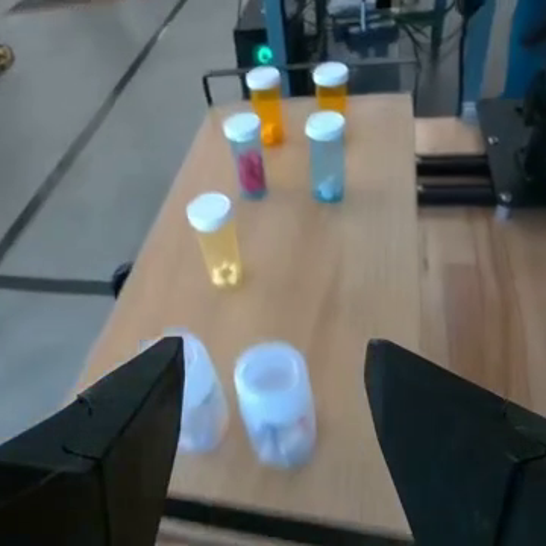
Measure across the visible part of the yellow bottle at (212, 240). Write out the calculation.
Actual size ≈ 2.2 cm
Edges: (199, 243), (235, 237)
Apparent size = √((235 − 199)² + (243 − 237)²) = 36 px
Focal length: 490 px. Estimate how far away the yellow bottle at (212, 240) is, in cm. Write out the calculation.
Distance from the camera = focal length × actual size / apparent size = 490 × 2.2 / 36 = 29.9 cm
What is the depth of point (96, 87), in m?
2.860
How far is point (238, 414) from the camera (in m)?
0.256
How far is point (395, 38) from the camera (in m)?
2.188
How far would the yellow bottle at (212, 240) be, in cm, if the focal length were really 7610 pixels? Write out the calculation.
Distance from the camera = focal length × actual size / apparent size = 7610 × 2.2 / 36 = 465.1 cm
